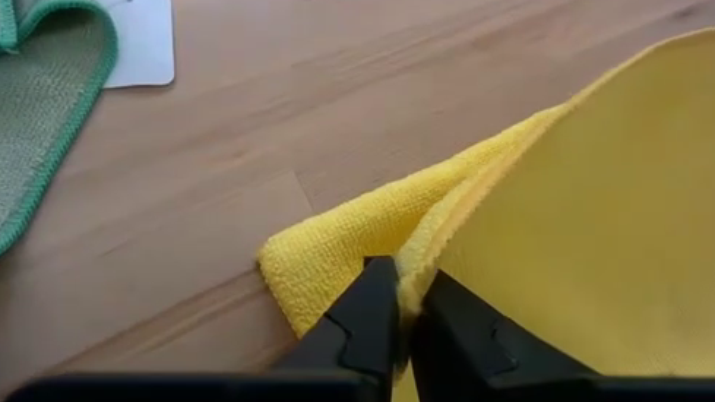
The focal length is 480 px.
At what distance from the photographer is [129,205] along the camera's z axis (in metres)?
0.177

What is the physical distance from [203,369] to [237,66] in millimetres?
122

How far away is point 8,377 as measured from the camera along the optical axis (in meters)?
0.153

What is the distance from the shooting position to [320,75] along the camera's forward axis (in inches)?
8.25

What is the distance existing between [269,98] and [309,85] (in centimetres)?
1.8

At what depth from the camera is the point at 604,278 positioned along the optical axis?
201mm

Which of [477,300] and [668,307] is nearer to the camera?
[477,300]

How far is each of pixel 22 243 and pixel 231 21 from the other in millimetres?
120

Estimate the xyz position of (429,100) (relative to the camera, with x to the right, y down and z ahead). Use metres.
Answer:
(0.033, -0.046, 0.217)

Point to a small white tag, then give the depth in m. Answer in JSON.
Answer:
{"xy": [139, 35], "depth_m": 0.197}

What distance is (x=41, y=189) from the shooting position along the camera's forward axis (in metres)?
0.168

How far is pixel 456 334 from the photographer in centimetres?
6.9

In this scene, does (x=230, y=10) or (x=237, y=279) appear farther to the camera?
(x=230, y=10)

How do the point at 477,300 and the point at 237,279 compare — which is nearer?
the point at 477,300

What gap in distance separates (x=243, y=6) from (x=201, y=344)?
145 mm

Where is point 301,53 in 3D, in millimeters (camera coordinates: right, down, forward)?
(-25, -66, 211)

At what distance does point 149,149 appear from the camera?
0.184 meters

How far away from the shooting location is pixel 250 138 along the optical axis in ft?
0.637
